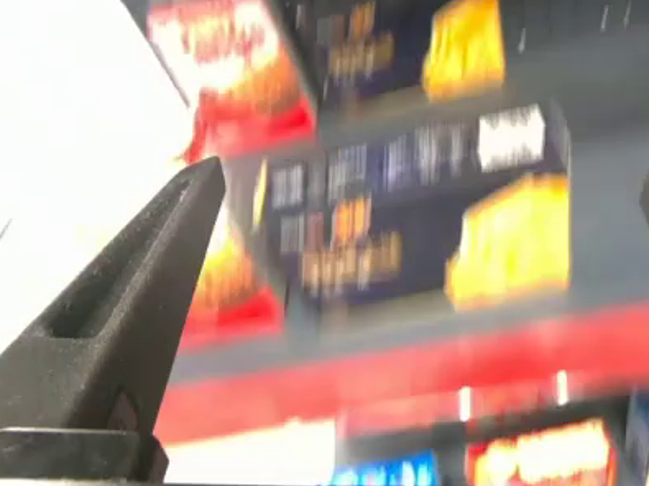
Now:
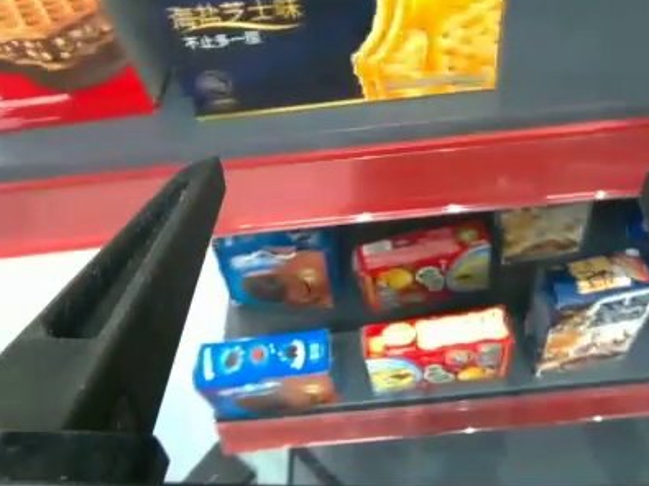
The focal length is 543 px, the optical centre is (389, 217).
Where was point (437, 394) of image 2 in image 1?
out of view
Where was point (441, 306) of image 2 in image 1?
[538, 421]
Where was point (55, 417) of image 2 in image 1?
on the gripper
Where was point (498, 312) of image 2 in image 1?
[597, 427]
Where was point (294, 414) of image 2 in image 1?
out of view
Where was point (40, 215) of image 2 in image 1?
[197, 412]
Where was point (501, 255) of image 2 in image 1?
hidden
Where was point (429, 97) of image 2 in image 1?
[512, 287]
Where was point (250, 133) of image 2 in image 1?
[363, 333]
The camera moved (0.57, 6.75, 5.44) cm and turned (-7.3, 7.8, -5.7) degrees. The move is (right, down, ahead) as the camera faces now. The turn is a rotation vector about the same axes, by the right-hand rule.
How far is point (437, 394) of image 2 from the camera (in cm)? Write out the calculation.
Same point in image 1: out of view, so can't triangulate
Depth ≈ 58.9 cm
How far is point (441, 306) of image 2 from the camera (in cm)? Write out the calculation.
Same point in image 1: (538, 421)
Lens distortion: small
Corrected for the turn = (538, 421) rotated by (7.3, -7.8, 5.7) degrees = (441, 351)
Disparity in y = 351 − 306 = 45 px
Pixels from centre = 351 − 217 = 134 px
Depth = (focal length × move down − pixels from centre × move ahead) / disparity = (543 × 6.75 − 134 × 5.44) / 45 = (3665.25 − 728.96) / 45 = 2936.29 / 45 = 65.3 cm
